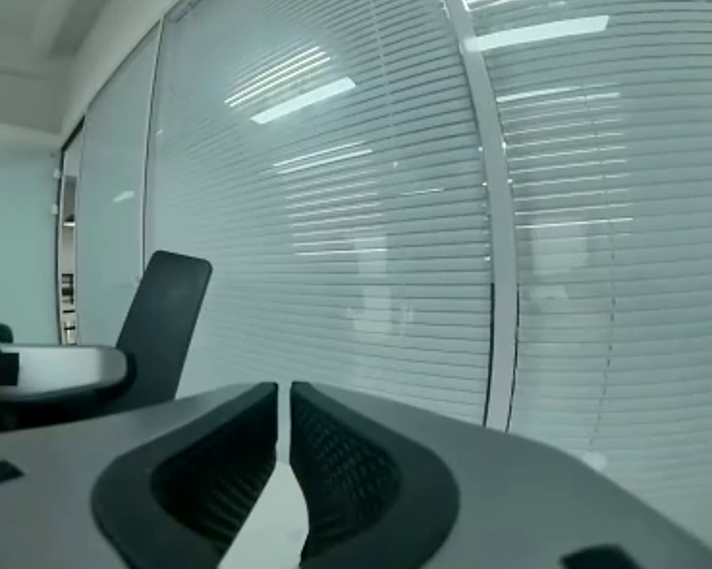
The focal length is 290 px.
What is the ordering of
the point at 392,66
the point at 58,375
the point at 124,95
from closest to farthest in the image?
the point at 58,375, the point at 392,66, the point at 124,95

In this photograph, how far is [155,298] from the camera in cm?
16.2

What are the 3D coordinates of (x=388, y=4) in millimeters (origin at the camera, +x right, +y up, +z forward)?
(101, 584, 464)

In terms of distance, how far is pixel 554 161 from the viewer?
403 mm

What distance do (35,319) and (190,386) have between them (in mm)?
2320

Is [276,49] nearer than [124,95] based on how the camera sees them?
Yes

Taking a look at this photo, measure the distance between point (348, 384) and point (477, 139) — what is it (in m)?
0.52

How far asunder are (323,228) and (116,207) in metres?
1.07

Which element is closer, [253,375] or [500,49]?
[500,49]

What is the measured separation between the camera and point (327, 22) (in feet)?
1.72

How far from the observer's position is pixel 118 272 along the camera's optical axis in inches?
38.48

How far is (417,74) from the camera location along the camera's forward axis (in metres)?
0.47

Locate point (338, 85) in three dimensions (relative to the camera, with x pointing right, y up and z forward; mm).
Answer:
(-22, 421, 537)

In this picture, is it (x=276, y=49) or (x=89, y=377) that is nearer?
(x=89, y=377)

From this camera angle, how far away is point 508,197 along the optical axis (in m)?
0.41

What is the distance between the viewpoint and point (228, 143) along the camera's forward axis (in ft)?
2.22

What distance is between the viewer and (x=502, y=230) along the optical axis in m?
0.42

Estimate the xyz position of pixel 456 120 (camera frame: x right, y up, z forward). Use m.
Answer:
(0.184, 0.276, 0.459)

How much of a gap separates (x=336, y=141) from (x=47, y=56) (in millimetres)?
3382

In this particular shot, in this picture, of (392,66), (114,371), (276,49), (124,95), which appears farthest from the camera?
(124,95)

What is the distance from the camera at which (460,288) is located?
49.5 cm

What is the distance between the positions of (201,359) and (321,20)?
98.0 centimetres

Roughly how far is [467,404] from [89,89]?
2.63 m
